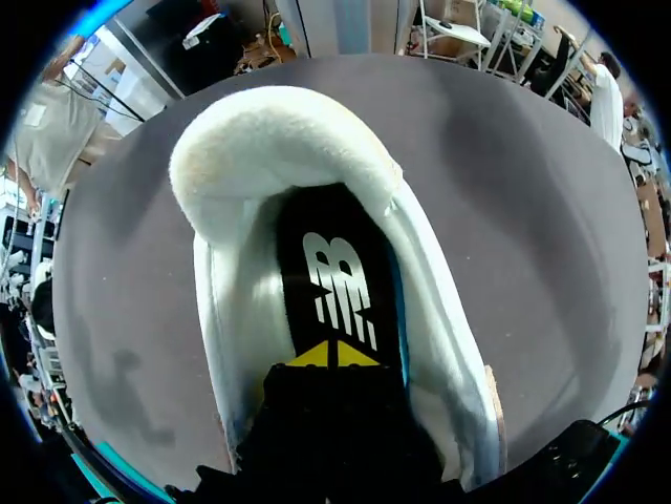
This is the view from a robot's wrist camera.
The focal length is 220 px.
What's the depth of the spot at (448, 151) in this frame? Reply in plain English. The depth is 15.0 centimetres.
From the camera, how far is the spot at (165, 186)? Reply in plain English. I'd say 17.5 centimetres.
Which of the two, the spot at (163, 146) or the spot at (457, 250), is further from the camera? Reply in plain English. It's the spot at (163, 146).
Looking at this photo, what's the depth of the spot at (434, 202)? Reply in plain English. 14.5 centimetres, roughly.
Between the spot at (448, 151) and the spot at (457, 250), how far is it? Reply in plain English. Around 8.3 centimetres, point to point.
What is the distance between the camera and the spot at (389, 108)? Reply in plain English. 16.1 centimetres.
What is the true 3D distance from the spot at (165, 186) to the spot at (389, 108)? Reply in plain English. Roughly 23.5 centimetres.
